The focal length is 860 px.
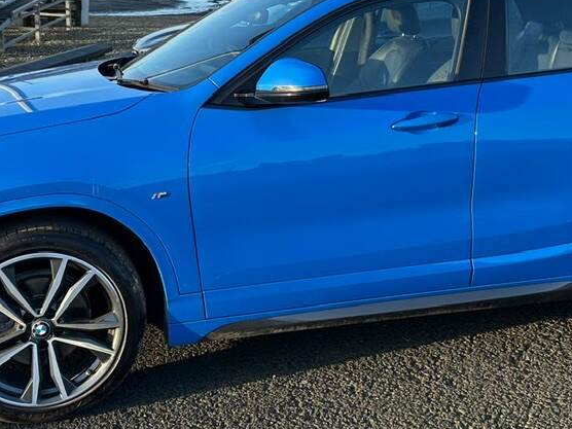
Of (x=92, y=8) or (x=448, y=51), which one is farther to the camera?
(x=92, y=8)

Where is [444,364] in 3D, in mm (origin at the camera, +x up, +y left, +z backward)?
(-646, -694, -3829)

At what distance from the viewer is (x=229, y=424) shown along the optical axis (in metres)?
3.41

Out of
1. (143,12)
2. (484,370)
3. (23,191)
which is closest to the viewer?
(23,191)

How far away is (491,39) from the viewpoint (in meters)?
3.68

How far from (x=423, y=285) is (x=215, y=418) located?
1000mm

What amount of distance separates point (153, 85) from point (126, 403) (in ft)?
4.26

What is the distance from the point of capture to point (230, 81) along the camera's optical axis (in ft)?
11.1

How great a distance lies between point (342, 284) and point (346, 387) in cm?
44

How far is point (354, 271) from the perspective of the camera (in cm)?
357

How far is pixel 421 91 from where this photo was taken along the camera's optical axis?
3.56 meters

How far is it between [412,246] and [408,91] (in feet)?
2.12

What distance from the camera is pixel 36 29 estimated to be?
14064 millimetres

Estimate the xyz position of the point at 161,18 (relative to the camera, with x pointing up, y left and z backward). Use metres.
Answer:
(4.46, 2.83, -19.29)

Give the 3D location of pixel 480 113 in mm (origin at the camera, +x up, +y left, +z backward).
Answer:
(422, -816, -3560)

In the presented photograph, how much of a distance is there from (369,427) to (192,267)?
0.91 metres

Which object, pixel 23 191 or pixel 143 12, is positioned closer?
pixel 23 191

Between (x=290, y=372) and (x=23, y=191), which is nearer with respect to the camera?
(x=23, y=191)

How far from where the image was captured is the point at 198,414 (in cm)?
348

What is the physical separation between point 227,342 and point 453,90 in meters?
1.57

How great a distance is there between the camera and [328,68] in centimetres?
354

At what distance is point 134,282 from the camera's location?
3.36 meters

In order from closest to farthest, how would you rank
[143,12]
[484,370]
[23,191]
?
1. [23,191]
2. [484,370]
3. [143,12]
